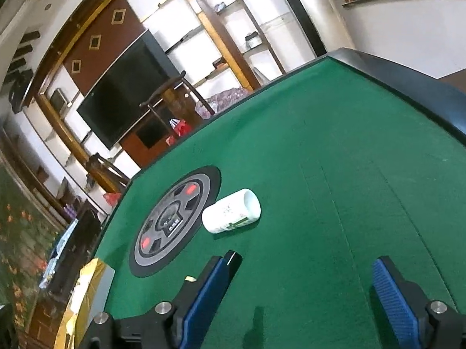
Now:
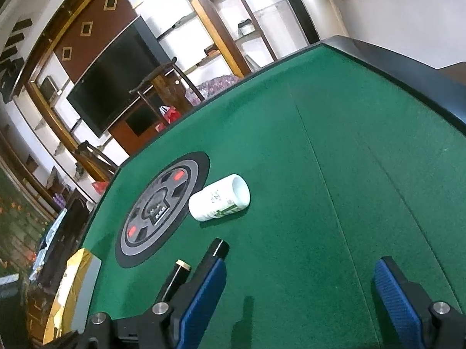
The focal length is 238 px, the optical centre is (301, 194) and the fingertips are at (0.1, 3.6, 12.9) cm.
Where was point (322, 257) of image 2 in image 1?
[327, 265]
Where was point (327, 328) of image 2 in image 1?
[331, 332]
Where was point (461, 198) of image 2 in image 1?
[459, 204]
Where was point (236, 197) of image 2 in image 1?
[247, 211]
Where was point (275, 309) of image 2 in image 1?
[284, 316]
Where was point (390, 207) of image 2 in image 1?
[390, 215]
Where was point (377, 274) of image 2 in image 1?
[375, 274]
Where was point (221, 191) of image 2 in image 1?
[233, 204]
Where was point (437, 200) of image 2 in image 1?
[436, 207]
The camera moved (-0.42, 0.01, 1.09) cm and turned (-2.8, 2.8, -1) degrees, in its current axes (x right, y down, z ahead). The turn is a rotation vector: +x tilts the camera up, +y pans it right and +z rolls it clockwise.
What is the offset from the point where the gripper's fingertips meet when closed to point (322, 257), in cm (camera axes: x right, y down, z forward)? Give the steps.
Match in image 1: (327, 265)
Lens distortion: small
Corrected for the turn = (327, 265) rotated by (2.8, -2.8, 1) degrees = (314, 253)
Parallax in x = 314 - 322 = -8 px, too small to triangulate
Estimated depth ≈ 15.5 cm
Right of the camera = (x - centre x) × depth / focal length = (322 - 301) × 15.5 / 238 = 1.4 cm
Down from the camera = (y - centre y) × depth / focal length = (257 - 194) × 15.5 / 238 = 4.1 cm
From the fingertips = (right, down, depth) - fingertips = (1.4, 4.1, 15.5) - (0.1, 3.6, 12.9) = (1.3, 0.5, 2.6) cm
Between the fingers? no
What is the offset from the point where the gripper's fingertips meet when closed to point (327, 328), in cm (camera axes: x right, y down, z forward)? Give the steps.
Match in image 1: (331, 332)
Lens distortion: too large to triangulate
Estimated depth ≈ 12.0 cm
Right of the camera ≈ 1.5 cm
Down from the camera ≈ 7.7 cm
From the fingertips = (right, down, depth) - fingertips = (1.5, 7.7, 12.0) - (0.1, 3.6, 12.9) = (1.4, 4.1, -0.9) cm
Between the fingers? no
